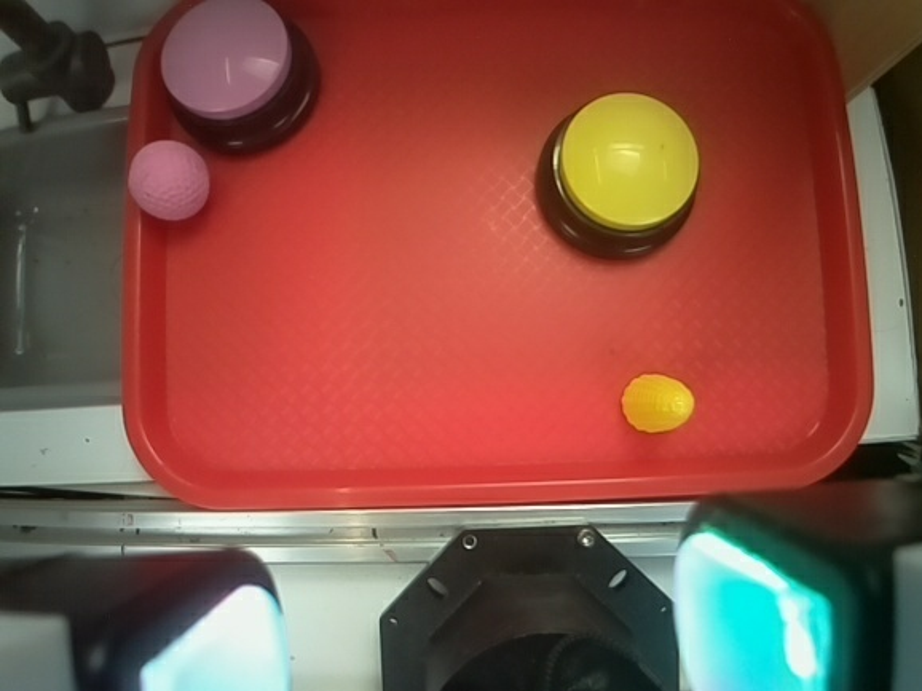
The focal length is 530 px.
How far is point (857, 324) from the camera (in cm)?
28.7
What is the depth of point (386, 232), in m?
0.294
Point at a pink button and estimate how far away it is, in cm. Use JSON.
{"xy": [235, 63], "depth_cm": 26.3}
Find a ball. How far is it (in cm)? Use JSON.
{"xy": [166, 179], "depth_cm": 26.0}
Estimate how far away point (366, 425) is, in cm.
29.2
